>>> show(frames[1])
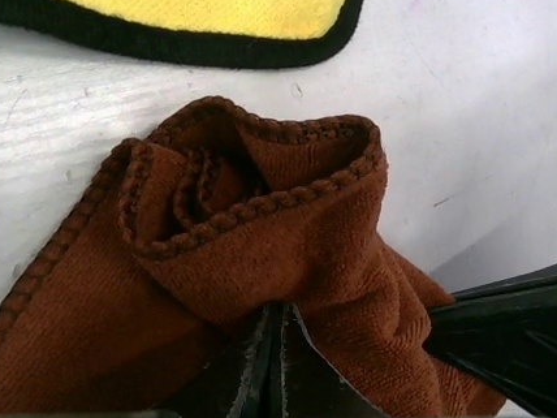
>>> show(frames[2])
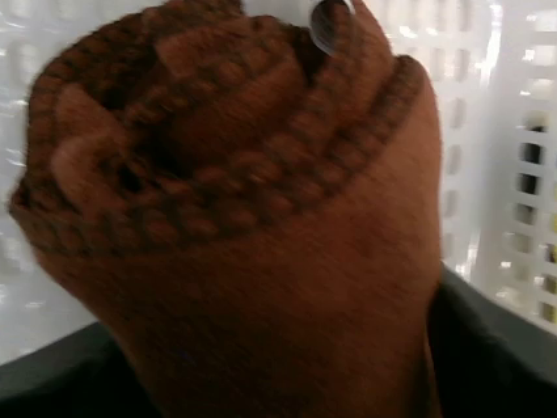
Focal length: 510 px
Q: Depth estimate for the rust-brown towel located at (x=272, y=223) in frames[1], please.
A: 117 mm
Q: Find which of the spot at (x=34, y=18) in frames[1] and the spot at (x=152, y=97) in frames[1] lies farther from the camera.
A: the spot at (x=152, y=97) in frames[1]
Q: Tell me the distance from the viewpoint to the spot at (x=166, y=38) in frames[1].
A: 145 mm
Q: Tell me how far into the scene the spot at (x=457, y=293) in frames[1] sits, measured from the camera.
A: 175 mm
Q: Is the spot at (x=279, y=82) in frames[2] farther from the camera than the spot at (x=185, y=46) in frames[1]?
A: no
